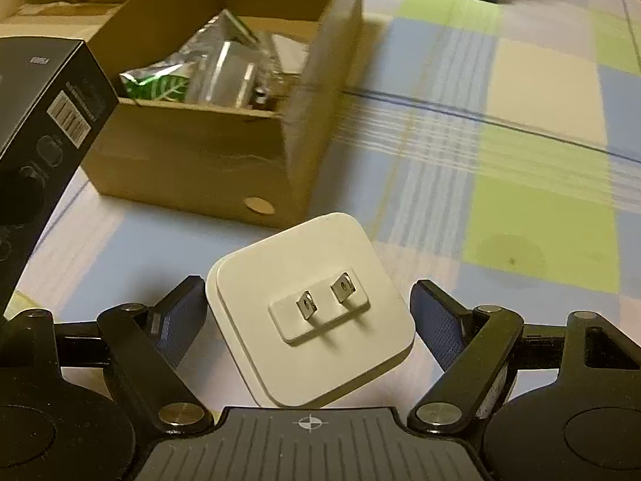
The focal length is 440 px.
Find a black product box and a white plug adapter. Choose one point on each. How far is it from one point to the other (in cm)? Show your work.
Black product box: at (31, 107), depth ≈ 15.4 cm
White plug adapter: at (311, 317), depth ≈ 12.2 cm
Offset across the image ≈ 13.4 cm
Depth offset = 15.4 − 12.2 = 3.2 cm
Distance = √(offset across the image² + depth offset²) = √(13.4² + 3.2²) = 13.8 cm
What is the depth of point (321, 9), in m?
0.548
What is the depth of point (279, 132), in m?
0.272
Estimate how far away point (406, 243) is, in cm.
34.7
